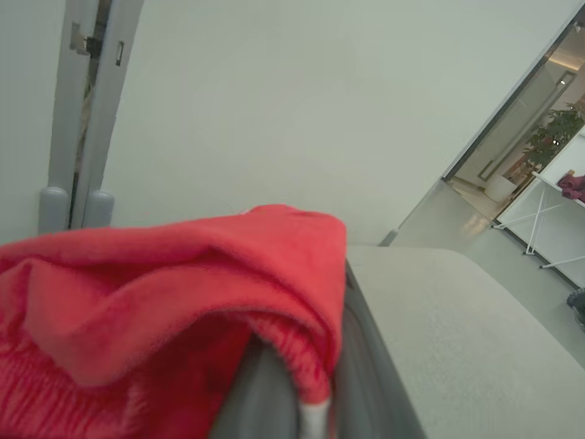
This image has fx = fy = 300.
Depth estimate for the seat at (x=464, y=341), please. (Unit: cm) Estimated at 47.9 centimetres.
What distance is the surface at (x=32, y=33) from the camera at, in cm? I'd estimate 39.0 centimetres.
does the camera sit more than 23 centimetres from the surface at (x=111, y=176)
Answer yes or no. yes
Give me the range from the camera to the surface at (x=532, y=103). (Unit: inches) I'd estimate 142.9 inches.
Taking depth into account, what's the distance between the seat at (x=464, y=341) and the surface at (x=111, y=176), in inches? Just about 27.1 inches.
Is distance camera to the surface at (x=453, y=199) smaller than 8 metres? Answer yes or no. yes
